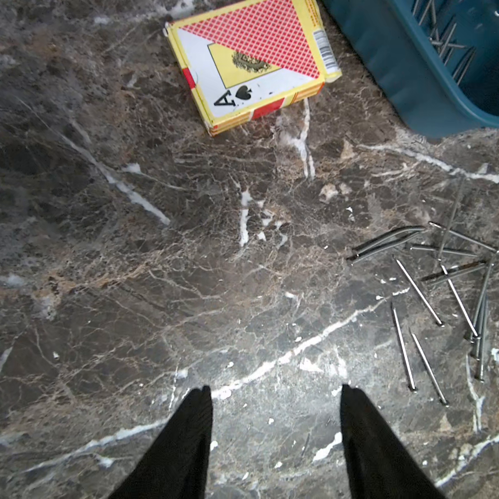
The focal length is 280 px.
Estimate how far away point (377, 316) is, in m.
0.237
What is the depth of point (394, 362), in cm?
24.1
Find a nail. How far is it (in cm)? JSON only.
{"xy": [416, 288], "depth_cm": 24.4}
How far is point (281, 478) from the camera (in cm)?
21.9
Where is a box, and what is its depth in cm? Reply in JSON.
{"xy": [252, 50], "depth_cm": 19.1}
